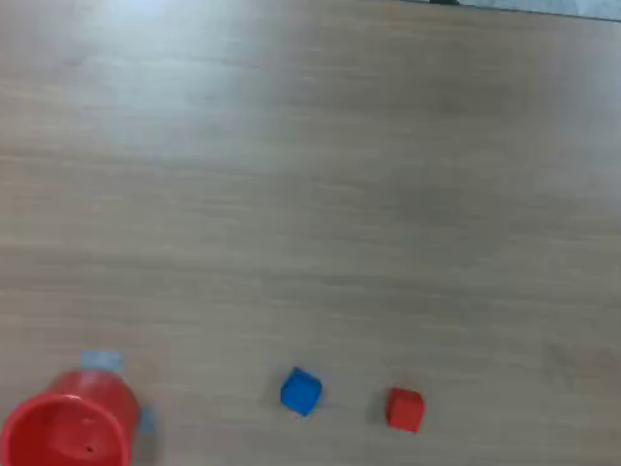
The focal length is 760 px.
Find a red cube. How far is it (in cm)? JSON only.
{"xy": [406, 409], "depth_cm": 61.8}
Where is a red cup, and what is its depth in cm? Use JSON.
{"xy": [66, 446], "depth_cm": 63.5}
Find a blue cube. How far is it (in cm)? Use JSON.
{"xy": [302, 393], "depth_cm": 60.8}
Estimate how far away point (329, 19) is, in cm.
56.7
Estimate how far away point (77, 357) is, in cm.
62.3
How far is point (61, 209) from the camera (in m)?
0.59
